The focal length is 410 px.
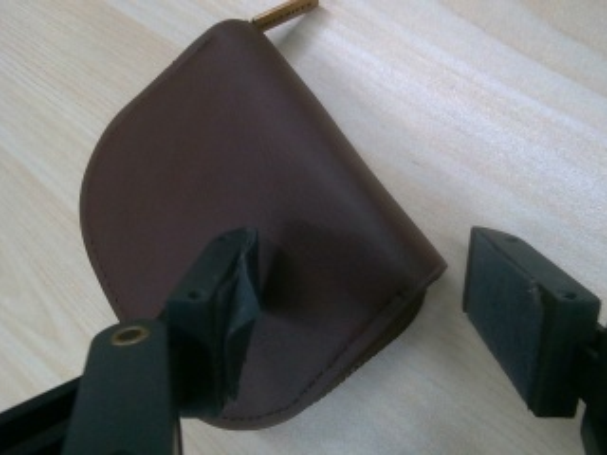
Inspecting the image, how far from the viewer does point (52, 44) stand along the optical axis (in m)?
0.194

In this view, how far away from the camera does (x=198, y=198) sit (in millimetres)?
132

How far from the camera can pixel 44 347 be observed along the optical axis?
0.618 feet

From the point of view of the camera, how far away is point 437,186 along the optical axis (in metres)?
0.125

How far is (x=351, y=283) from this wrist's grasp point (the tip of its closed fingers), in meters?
0.018

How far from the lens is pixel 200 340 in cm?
6.9

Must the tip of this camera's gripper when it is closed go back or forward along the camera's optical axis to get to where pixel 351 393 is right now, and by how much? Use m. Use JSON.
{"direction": "forward", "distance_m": 0.023}

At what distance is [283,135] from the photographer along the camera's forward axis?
0.109 metres

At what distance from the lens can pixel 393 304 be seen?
0.091 meters

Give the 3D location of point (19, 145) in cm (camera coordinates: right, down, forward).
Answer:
(-13.3, -3.9, 20.0)

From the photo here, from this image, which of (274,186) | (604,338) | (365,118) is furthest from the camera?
(365,118)

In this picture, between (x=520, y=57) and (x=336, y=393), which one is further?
(x=336, y=393)

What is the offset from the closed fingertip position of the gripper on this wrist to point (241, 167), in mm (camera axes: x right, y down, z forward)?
(-32, -23, 6)

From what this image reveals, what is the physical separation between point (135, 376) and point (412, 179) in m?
0.097

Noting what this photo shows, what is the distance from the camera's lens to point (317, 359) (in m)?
0.101

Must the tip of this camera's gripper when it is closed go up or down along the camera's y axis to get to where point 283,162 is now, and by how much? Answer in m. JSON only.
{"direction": "up", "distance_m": 0.024}

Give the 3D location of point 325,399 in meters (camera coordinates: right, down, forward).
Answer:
(0.008, 0.058, 0.139)

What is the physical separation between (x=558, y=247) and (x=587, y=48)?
5.6 cm

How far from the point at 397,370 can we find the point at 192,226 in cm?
8.0

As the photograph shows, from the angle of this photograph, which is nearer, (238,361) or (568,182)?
(238,361)

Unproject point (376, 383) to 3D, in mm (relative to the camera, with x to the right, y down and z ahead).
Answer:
(24, 50, 131)

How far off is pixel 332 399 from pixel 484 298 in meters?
0.071

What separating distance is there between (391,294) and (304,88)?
0.223 ft

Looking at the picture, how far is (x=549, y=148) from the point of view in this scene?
4.47 inches

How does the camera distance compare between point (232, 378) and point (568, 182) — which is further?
point (568, 182)

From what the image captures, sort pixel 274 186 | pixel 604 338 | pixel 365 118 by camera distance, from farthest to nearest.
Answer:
1. pixel 365 118
2. pixel 274 186
3. pixel 604 338

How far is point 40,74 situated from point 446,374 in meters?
0.215
